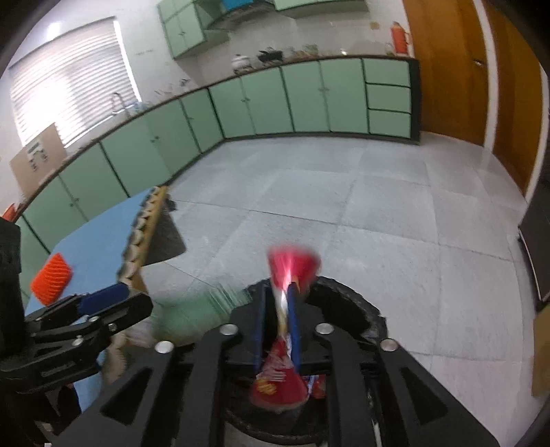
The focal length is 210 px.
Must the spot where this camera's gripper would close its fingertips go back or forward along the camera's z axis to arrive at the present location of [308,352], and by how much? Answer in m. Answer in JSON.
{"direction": "back", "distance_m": 0.063}

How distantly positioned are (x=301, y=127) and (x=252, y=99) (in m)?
0.599

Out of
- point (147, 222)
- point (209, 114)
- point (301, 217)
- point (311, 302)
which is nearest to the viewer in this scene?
point (147, 222)

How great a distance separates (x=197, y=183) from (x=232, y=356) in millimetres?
1798

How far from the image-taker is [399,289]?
657 millimetres

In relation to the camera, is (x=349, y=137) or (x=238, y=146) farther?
(x=238, y=146)

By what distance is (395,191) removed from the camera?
1049mm

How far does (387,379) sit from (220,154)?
2334 mm

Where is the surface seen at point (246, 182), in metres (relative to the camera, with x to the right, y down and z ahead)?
(-0.203, -0.364, 1.453)

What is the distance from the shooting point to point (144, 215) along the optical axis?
1.190 feet

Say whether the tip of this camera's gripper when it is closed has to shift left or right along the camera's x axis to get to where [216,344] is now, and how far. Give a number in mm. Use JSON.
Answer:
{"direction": "left", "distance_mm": 22}

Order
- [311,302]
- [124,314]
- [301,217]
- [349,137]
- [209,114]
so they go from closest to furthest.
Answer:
[124,314] < [311,302] < [301,217] < [349,137] < [209,114]

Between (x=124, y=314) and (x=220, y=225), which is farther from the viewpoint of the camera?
(x=220, y=225)

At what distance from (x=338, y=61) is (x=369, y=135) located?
2.396 feet

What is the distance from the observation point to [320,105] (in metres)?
1.618

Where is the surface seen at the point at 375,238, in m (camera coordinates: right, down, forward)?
(0.438, 0.018, 0.854)

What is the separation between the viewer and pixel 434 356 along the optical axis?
1.451 ft

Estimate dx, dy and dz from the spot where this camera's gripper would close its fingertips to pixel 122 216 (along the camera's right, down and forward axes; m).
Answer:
(-0.344, -0.077, 0.254)

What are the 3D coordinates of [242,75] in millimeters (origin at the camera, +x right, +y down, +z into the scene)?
(-334, -1608, 1676)

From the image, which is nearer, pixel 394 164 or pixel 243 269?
pixel 243 269

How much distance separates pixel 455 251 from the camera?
0.682 meters

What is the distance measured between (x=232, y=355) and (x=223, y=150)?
7.821 feet

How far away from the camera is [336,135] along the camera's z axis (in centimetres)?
176.9

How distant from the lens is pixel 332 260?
2.718 feet

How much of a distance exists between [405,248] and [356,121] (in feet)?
4.363

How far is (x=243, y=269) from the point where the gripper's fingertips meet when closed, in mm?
784

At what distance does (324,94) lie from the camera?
4.975 ft
